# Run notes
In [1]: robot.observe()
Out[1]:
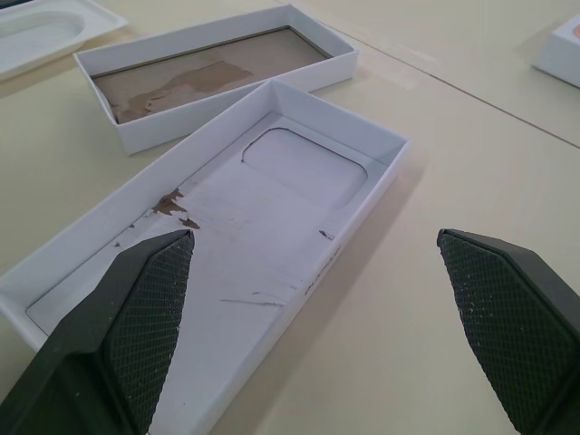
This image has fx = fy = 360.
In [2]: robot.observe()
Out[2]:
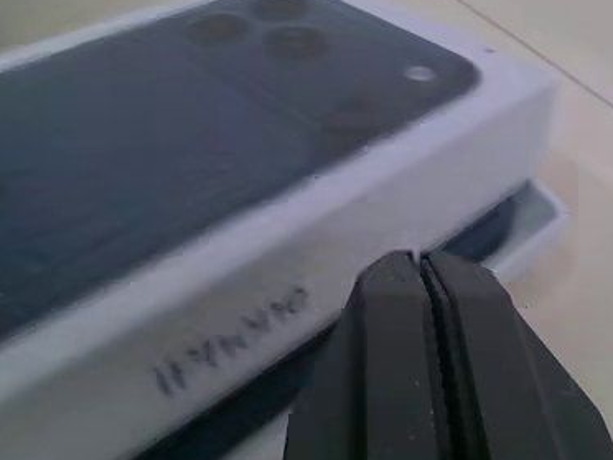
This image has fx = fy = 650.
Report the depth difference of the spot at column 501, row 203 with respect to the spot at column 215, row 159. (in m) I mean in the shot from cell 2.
Around 0.046 m deeper.
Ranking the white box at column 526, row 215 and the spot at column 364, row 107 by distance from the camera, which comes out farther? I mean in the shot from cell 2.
It's the white box at column 526, row 215.
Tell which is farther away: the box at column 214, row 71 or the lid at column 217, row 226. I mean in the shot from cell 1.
I think the box.
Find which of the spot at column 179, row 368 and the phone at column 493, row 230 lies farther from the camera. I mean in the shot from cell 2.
The phone at column 493, row 230 is more distant.
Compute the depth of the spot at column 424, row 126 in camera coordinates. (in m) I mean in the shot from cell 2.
I'd say 0.126 m.
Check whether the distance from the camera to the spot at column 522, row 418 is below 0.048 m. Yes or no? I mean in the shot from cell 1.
No
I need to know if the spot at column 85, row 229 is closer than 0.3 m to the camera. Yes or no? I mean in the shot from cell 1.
Yes
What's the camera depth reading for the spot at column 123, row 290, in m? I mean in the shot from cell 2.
That's 0.095 m.
